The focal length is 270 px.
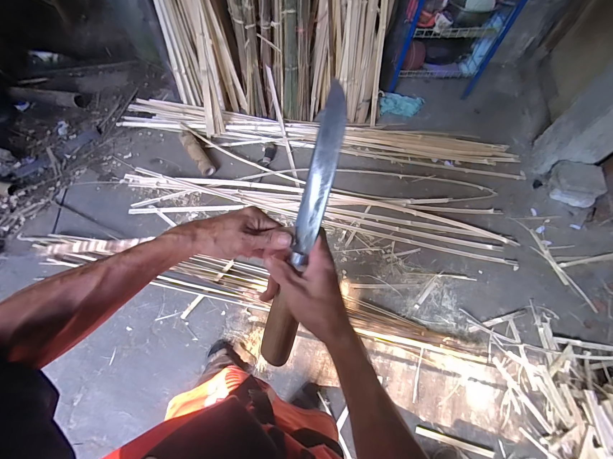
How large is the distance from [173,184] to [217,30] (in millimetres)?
851

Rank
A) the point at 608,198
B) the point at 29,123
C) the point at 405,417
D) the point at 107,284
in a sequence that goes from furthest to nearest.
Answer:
the point at 29,123 → the point at 608,198 → the point at 405,417 → the point at 107,284

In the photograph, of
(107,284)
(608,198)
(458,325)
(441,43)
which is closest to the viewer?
(107,284)

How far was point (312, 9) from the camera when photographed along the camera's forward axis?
1329 mm

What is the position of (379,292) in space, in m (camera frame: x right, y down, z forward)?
(0.336, 0.288, 1.257)

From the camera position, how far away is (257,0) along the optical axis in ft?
4.151

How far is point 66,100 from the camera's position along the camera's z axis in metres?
1.744

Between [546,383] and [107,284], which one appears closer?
[107,284]

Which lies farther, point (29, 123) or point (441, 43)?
point (29, 123)

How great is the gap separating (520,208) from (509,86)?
0.944 m

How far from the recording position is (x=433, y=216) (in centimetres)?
143.3

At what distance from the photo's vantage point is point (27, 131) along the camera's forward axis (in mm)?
1686

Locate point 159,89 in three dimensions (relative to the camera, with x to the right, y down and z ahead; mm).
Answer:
(-981, -936, 1824)

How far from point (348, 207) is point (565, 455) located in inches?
49.14

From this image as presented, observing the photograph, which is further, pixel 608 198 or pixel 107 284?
pixel 608 198

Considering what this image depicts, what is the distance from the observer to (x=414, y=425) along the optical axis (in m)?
1.038

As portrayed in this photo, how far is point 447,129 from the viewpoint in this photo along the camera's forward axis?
5.458ft

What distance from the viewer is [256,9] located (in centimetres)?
129.1

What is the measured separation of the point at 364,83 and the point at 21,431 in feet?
5.741

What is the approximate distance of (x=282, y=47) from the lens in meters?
1.408

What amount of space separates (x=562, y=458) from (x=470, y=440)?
0.304 meters

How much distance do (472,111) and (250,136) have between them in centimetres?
142.5

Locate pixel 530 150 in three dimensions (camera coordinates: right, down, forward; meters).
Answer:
(1.288, -0.457, 1.569)
